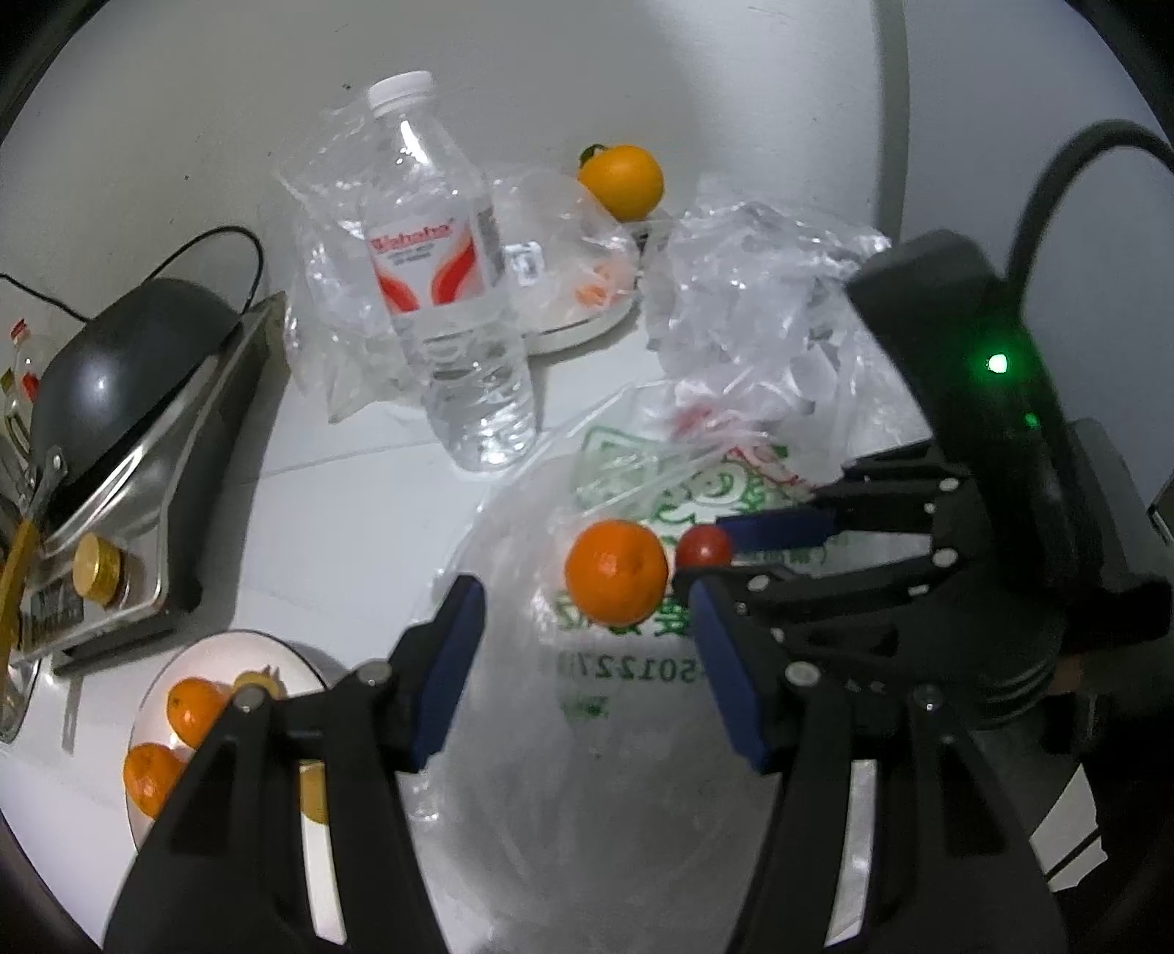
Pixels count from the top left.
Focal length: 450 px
Q: Can you tell whether the orange at pixel (617, 568) is broader than 0.06 meters?
A: no
Q: Based on this photo, what's the distance between the white plate at pixel (218, 657) and the smooth round yellow fruit at pixel (621, 177) (m)?
A: Roughly 0.522 meters in a straight line.
Q: Estimate how far from the lens the smooth round yellow fruit at pixel (621, 177) is. In m, please.
A: Roughly 0.395 meters.
